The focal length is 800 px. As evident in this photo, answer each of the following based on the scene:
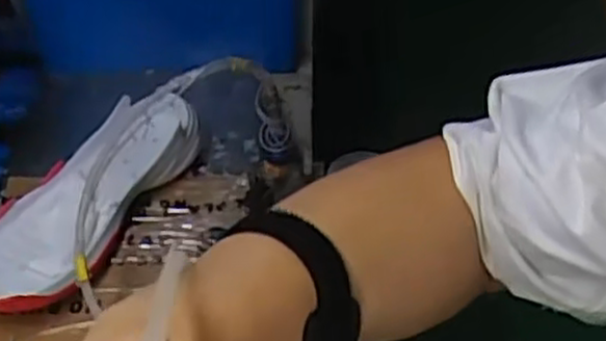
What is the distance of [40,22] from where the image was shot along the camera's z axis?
85.8cm

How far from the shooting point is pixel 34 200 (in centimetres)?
63.8

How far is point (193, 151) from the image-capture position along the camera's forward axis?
681 millimetres

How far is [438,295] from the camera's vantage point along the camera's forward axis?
0.384m

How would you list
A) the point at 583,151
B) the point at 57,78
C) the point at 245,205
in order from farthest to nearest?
the point at 57,78 > the point at 245,205 > the point at 583,151

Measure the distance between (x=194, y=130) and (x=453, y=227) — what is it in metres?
0.346

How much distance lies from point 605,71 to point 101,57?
73.6 cm

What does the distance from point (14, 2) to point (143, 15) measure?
15.0 centimetres

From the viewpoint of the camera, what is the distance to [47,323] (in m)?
0.577

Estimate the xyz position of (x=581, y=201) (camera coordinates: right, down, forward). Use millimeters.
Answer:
(106, 12, 327)

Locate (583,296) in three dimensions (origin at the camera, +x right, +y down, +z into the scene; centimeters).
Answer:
(12.3, 5.7, 37.8)

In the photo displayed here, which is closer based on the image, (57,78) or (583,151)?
(583,151)

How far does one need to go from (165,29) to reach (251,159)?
328mm

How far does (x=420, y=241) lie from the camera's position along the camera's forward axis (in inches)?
14.29

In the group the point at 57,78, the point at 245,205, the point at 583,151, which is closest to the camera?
the point at 583,151

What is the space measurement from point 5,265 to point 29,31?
1.211ft

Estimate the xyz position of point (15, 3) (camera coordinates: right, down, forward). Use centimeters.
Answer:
(-33.2, -19.3, 88.2)

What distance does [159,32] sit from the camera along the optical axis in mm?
968

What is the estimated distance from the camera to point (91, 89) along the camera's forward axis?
88.8 cm

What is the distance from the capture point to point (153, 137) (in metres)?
0.690

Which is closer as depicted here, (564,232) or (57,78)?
(564,232)

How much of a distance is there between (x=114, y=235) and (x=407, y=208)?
13.00 inches
